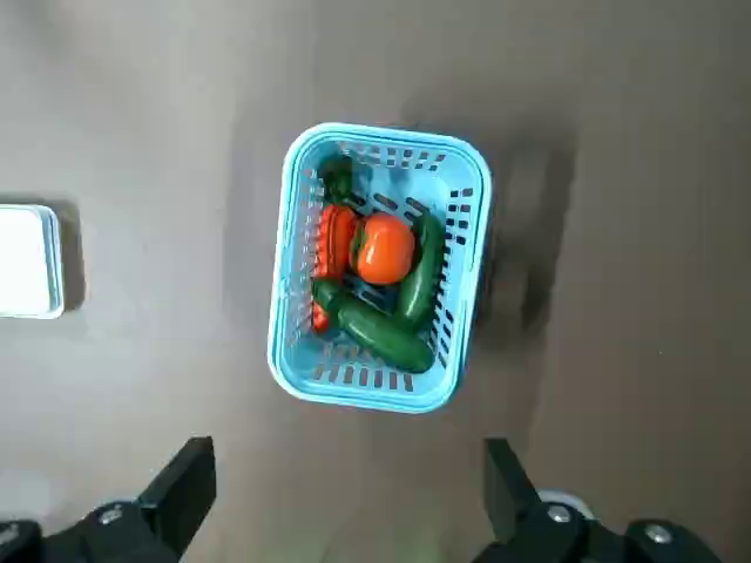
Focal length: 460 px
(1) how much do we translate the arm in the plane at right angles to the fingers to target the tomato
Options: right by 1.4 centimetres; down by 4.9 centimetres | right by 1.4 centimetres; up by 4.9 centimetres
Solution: right by 1.4 centimetres; up by 4.9 centimetres
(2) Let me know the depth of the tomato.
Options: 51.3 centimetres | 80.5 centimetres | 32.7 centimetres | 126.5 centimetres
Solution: 51.3 centimetres
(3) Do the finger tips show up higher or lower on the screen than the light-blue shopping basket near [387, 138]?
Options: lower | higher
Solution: lower
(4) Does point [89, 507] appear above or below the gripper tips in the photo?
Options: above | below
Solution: below
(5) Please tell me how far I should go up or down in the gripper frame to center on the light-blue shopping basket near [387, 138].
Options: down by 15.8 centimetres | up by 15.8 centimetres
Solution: up by 15.8 centimetres
